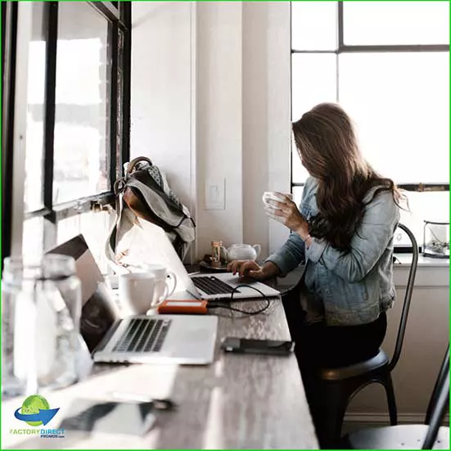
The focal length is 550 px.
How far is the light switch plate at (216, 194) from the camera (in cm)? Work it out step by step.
Opposite edges: (214, 177), (214, 210)
True size ≈ 13.6 cm
Apparent size = 210 - 177 = 33 px
Depth = focal length × true size / apparent size = 550 × 13.6 / 33 = 226.7 cm
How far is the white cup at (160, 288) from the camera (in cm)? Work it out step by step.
Opposite edges: (152, 264), (157, 306)
True size ≈ 10.6 cm
Apparent size = √((157 - 152)² + (306 - 264)²) = 42 px
Depth = focal length × true size / apparent size = 550 × 10.6 / 42 = 138.8 cm
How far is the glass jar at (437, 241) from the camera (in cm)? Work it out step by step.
Opposite edges: (435, 221), (435, 257)
True size ≈ 16.0 cm
Apparent size = 257 - 221 = 36 px
Depth = focal length × true size / apparent size = 550 × 16.0 / 36 = 244.4 cm
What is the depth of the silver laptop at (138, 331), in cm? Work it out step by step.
Opposite edges: (47, 251), (214, 354)
True size ≈ 42.0 cm
Apparent size = √((214 - 47)² + (354 - 251)²) = 196 px
Depth = focal length × true size / apparent size = 550 × 42.0 / 196 = 117.9 cm
